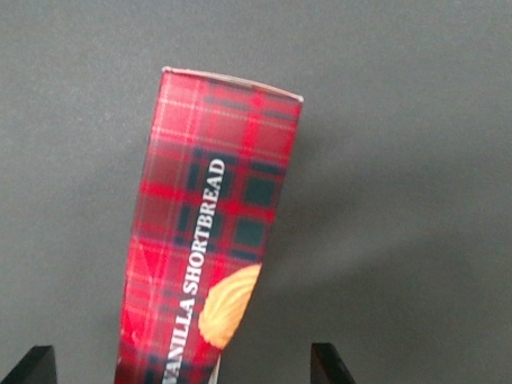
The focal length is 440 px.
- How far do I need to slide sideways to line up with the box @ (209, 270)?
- Something like 0.011 m right.
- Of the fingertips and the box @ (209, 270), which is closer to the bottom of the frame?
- The fingertips are closer to the bottom edge than the box @ (209, 270).
